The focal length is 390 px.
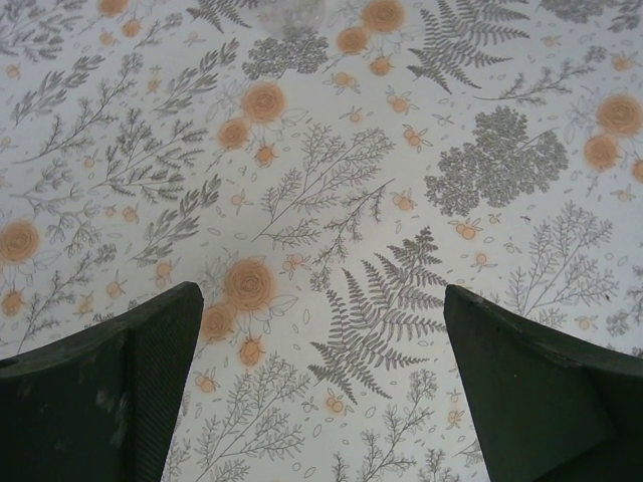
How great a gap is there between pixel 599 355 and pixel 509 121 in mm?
330

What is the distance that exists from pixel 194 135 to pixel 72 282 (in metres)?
0.173

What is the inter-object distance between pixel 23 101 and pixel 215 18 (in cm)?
20.8

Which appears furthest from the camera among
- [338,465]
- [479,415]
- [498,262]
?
[498,262]

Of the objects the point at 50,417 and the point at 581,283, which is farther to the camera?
the point at 581,283

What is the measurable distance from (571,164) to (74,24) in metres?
0.503

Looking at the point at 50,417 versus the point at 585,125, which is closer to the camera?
the point at 50,417

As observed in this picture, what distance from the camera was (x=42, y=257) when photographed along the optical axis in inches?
14.03

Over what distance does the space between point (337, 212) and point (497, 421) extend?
0.255 metres

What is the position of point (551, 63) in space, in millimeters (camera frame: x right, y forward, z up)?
(219, 365, 167)

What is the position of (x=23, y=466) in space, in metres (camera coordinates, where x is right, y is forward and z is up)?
(-0.048, 0.064, -0.037)

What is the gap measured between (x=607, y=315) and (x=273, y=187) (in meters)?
0.302

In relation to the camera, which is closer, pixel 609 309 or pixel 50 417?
pixel 50 417

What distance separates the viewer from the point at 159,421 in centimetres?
11.4

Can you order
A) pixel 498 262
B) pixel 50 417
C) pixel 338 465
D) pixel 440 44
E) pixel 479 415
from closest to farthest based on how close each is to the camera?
1. pixel 50 417
2. pixel 479 415
3. pixel 338 465
4. pixel 498 262
5. pixel 440 44

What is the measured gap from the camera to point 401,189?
0.350 meters

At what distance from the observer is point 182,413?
1.066 feet

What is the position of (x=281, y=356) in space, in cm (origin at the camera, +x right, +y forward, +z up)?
(-3.0, 32.9, -9.6)

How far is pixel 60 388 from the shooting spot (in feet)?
0.238

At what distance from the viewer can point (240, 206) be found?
1.165 feet

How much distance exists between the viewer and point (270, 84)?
37.6 centimetres

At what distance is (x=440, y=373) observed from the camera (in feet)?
1.051

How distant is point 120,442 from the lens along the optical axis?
9.3cm
